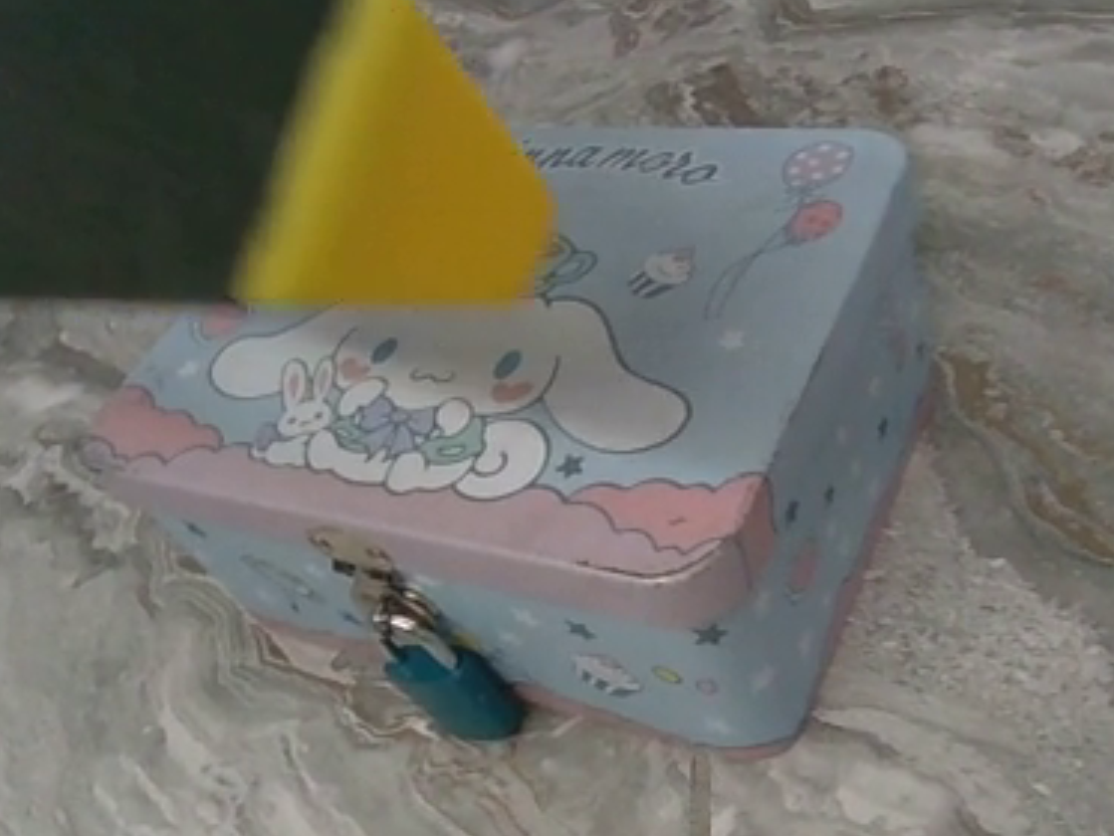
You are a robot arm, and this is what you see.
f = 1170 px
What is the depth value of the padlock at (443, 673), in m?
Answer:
Approximately 0.267 m
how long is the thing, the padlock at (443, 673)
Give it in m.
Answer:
Approximately 0.045 m
